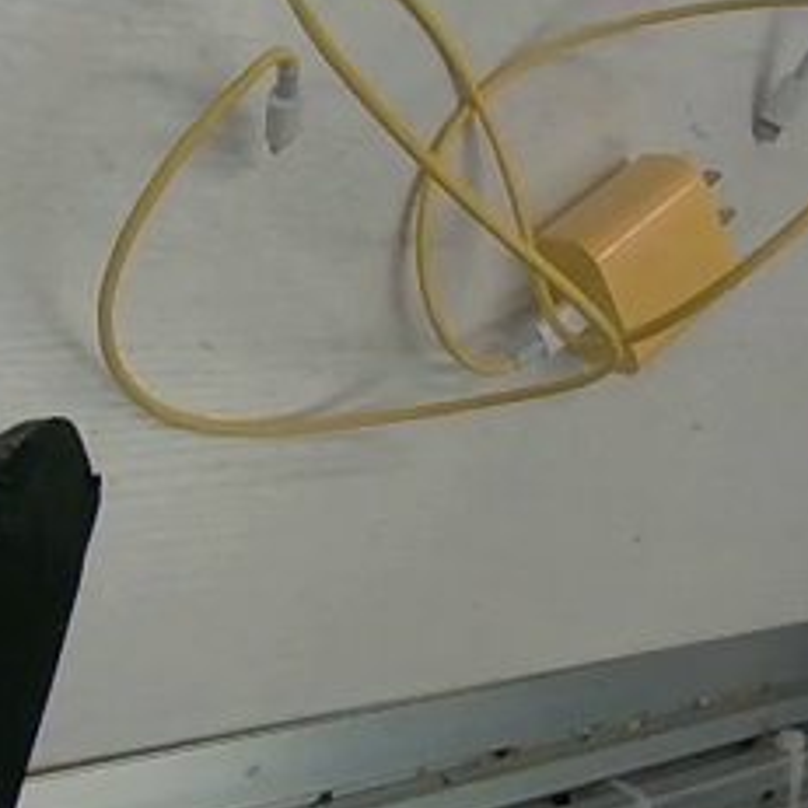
Would a gripper nudging the yellow plug straight to the image's vertical midline push it right or left? Left
Which way does the yellow plug travel if it's shoved outward, away from the photo's middle, right or left? Right
